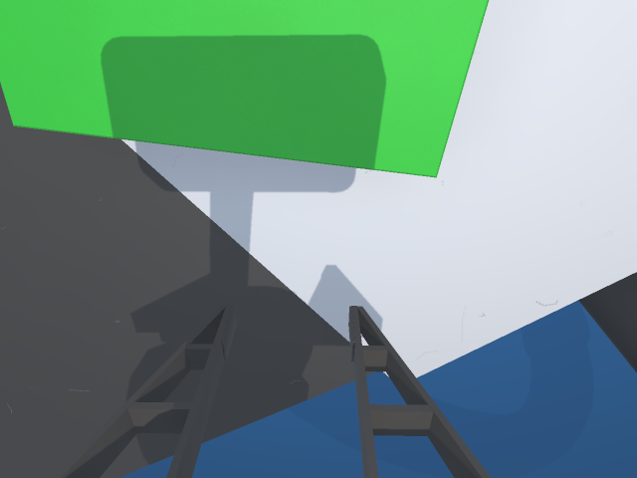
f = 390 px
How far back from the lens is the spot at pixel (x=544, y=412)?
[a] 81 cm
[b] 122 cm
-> b
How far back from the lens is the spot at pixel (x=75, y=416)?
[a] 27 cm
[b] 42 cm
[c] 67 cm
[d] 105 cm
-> a
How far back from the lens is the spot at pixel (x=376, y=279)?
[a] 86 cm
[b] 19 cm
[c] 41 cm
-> b
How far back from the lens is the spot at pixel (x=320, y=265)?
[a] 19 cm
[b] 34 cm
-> a
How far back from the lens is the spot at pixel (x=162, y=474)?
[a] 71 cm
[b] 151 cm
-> b
